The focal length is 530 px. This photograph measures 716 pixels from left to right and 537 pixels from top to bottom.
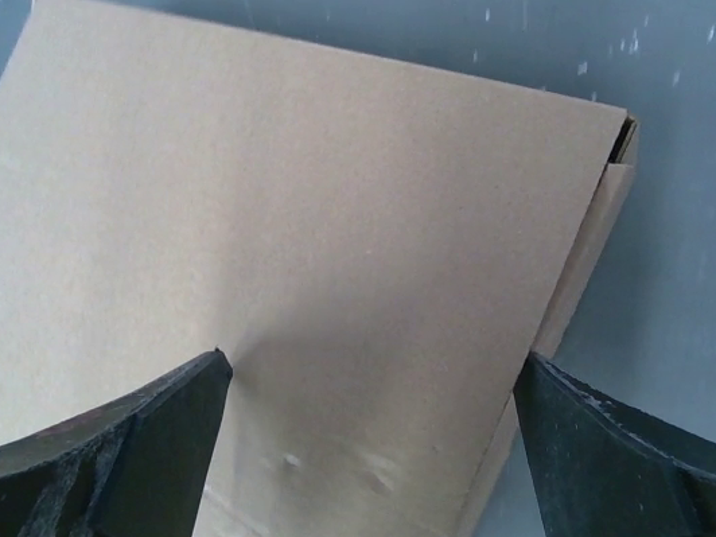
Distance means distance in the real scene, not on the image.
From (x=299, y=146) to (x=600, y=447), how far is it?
0.12 meters

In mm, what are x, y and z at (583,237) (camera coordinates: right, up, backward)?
(56, 8, -128)

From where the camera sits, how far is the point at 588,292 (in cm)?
19.3

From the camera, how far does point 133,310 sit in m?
0.18

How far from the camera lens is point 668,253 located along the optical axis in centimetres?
17.8

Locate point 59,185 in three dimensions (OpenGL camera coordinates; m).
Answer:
(-0.112, 0.031, -0.204)

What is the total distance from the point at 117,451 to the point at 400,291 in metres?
0.08

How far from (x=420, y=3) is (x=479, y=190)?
11.6 cm

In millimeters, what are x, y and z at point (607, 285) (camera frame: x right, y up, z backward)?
(92, -6, -189)

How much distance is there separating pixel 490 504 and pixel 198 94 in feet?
0.66

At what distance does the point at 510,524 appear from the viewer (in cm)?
21.9

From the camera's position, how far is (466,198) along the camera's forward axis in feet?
0.45

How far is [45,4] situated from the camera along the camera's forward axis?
0.736 ft

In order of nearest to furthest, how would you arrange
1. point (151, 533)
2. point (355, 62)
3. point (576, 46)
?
1. point (151, 533)
2. point (355, 62)
3. point (576, 46)

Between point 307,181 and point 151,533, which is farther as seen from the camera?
point 307,181

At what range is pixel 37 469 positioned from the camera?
0.07 meters

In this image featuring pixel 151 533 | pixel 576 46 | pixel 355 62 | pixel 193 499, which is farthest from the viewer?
pixel 576 46

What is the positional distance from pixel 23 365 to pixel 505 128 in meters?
0.19

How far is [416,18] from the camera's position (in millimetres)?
216

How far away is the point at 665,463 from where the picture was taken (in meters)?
0.07

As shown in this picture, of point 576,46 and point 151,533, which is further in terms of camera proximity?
point 576,46

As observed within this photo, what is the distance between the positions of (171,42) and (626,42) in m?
0.16

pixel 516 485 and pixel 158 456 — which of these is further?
pixel 516 485
